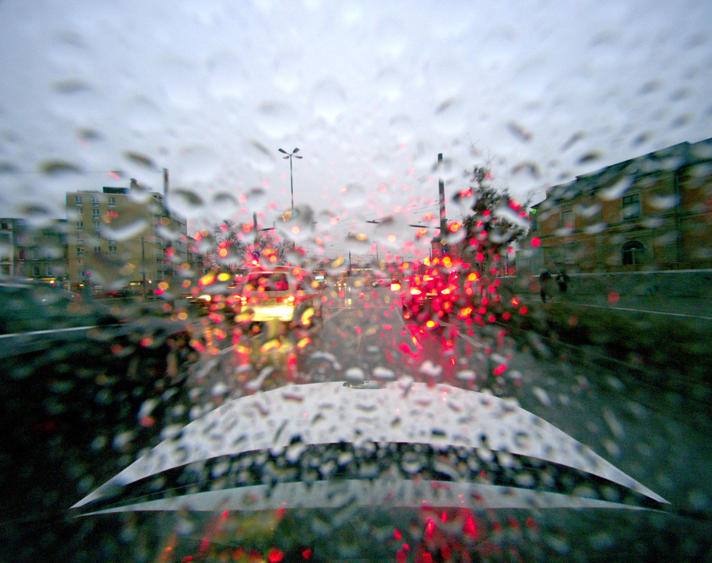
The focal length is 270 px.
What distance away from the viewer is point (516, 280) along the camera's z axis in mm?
22440

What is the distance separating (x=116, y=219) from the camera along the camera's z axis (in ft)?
196

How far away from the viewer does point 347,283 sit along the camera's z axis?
222 ft

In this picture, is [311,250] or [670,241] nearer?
[311,250]

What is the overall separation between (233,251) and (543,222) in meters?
39.0

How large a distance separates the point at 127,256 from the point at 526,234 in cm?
7720

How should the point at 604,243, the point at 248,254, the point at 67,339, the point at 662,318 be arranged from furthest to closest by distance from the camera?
the point at 604,243 > the point at 248,254 > the point at 662,318 > the point at 67,339

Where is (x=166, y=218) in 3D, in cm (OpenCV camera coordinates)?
(-954, -295, 1304)

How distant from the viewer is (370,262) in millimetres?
67619

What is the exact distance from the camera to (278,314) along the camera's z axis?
8608 millimetres

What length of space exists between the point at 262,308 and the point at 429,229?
48.3 feet

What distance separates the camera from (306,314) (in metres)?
10.4

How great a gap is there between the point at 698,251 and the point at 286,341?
123ft

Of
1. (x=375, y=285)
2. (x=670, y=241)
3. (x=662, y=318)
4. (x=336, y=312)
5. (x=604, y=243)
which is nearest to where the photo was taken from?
(x=662, y=318)

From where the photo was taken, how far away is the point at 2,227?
5538 centimetres

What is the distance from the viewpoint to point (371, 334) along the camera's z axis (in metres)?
7.75

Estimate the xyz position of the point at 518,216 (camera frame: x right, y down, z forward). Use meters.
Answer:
(6.45, -2.56, 10.89)

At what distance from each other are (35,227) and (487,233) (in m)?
87.7

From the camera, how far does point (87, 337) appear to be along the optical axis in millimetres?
2542

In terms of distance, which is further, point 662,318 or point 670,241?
point 670,241

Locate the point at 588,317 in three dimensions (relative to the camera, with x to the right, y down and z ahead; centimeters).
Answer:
(528, 87, 619)

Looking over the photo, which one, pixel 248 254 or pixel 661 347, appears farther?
pixel 248 254

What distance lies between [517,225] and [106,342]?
13.2m
